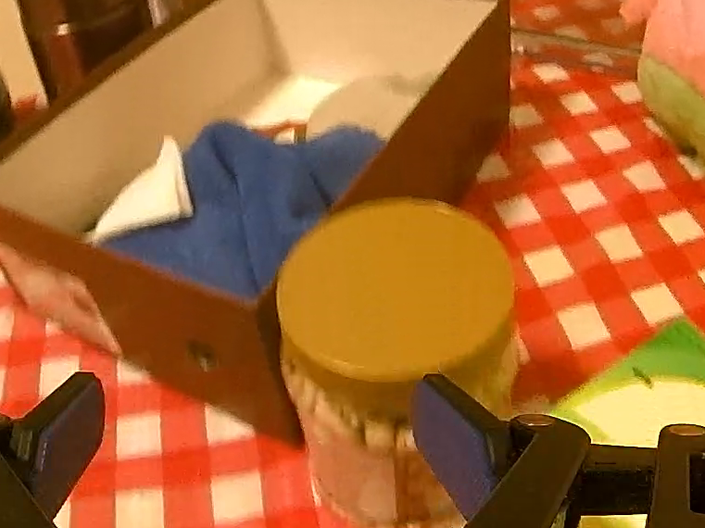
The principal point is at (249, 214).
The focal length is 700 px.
Give me the signed offset of the mustard lid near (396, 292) from the camera along each of the axes x right, y down, z forward, in cm.
=> (5.1, 2.6, 25.4)
